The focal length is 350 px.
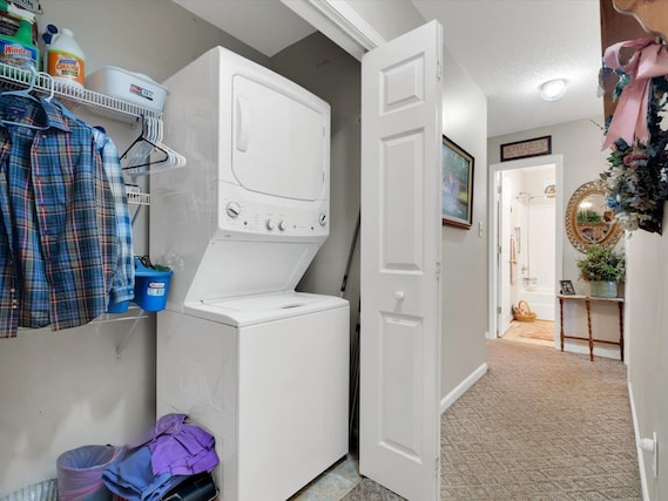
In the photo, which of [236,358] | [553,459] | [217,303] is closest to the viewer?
[236,358]

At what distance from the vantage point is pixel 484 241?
3.36 metres

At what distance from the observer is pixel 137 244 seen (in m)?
1.79

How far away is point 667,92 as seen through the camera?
88cm

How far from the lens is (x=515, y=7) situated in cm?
213

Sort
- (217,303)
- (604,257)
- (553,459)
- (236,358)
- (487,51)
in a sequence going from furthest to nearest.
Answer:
(604,257) → (487,51) → (553,459) → (217,303) → (236,358)

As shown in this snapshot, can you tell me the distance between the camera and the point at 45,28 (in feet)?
4.72

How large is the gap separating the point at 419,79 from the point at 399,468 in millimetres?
1771

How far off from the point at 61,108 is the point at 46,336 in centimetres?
95

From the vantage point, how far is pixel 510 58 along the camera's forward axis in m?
2.67

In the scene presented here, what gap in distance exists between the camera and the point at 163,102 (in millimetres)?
1640

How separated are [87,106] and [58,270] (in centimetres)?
79

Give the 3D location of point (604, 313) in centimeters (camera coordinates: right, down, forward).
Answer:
(290, 68, 381)

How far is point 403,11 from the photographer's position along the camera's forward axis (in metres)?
1.99

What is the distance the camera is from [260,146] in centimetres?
157

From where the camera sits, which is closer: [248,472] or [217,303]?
[248,472]

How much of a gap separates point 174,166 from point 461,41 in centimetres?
217

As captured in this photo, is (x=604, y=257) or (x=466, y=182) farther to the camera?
(x=604, y=257)

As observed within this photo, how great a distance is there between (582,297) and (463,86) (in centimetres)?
262

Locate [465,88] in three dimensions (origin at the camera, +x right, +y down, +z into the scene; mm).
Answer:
(1062, -1313, 2849)

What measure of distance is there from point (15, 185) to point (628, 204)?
6.51ft

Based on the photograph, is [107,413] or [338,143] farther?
[338,143]

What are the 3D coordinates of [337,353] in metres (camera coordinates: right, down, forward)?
(0.02, 0.52, 1.77)
